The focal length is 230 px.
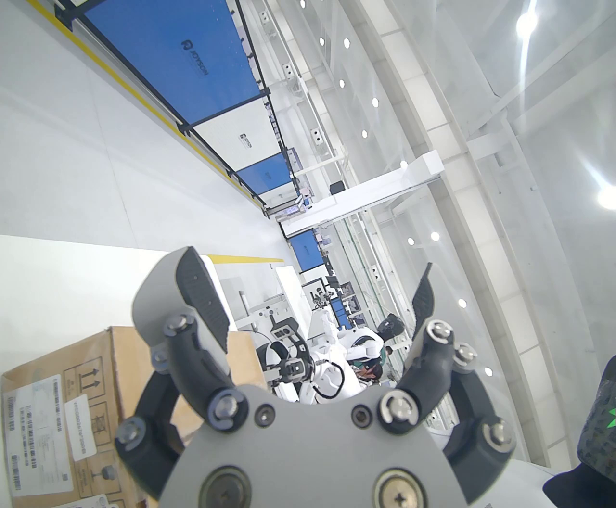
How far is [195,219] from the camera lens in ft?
7.704

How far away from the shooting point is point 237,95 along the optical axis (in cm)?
261.6

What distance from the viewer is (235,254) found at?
10.095ft

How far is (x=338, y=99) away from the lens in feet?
26.628

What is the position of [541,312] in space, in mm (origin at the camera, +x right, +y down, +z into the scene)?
(5629, 1450, 5351)

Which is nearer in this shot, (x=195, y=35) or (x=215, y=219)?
(x=195, y=35)

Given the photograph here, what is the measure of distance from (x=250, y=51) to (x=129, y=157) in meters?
1.576

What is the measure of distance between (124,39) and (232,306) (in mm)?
2424

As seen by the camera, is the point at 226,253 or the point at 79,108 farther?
the point at 226,253

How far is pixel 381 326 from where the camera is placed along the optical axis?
2145 mm

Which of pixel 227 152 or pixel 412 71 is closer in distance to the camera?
pixel 227 152

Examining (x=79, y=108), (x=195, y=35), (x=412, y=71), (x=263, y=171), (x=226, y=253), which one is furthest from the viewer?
(x=412, y=71)

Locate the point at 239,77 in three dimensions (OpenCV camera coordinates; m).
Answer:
(-0.801, -1.906, 2.390)

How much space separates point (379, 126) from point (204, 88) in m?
6.775

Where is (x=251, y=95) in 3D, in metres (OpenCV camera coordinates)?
(-0.755, -1.910, 2.695)

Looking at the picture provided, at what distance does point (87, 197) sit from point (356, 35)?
8944 mm

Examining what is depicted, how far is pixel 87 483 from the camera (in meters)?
0.160

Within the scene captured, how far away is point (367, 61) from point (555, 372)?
10.228 m

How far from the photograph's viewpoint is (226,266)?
2.628m

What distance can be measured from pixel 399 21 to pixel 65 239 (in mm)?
9425

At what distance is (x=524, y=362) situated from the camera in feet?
18.067

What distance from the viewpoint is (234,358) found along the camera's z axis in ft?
1.296

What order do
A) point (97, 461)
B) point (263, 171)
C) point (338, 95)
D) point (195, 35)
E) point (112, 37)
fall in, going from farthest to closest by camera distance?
point (338, 95), point (263, 171), point (195, 35), point (112, 37), point (97, 461)
